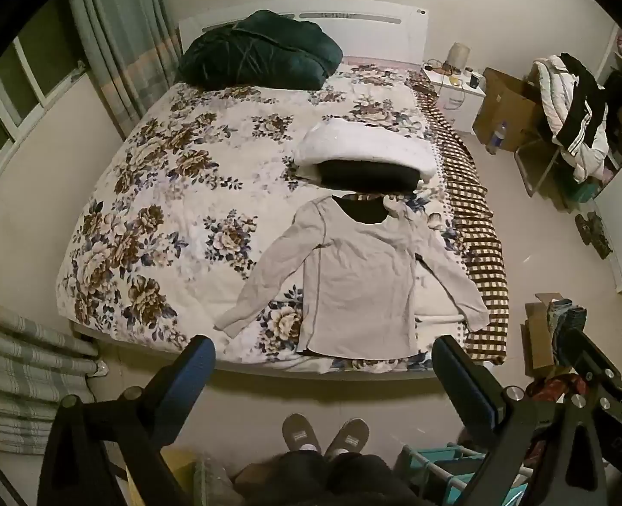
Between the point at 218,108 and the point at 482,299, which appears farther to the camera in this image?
the point at 218,108

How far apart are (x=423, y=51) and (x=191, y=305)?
2.075 m

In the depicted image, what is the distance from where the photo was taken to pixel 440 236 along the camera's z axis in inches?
29.58

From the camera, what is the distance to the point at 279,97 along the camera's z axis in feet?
3.822

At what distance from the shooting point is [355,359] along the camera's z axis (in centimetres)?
63.5

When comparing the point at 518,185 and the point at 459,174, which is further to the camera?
the point at 518,185

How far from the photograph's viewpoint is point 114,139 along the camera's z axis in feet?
4.086

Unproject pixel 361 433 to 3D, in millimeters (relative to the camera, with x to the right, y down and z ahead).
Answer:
(198, 722, 869)

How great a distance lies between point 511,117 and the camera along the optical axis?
53.78 inches

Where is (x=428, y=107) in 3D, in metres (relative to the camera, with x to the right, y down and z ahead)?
(0.602, -0.762, 1.130)

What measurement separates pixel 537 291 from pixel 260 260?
61.63 inches

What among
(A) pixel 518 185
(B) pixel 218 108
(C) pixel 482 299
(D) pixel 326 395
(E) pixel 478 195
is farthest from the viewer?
(A) pixel 518 185

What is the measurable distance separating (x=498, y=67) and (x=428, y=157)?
5.569 feet

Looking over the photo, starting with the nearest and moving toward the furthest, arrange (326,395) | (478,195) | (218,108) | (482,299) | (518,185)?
(482,299), (478,195), (326,395), (218,108), (518,185)

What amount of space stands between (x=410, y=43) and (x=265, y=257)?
179.3 centimetres

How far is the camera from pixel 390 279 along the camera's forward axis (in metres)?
0.698

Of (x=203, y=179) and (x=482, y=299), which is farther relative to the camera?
(x=203, y=179)

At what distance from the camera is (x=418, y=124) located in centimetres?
104.7

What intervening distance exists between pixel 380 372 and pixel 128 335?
31.19 inches

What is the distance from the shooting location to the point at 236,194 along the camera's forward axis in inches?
34.37

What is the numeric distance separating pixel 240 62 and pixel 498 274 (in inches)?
59.86

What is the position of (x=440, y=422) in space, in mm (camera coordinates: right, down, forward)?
(563, 743, 886)

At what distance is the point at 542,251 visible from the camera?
4.144 feet
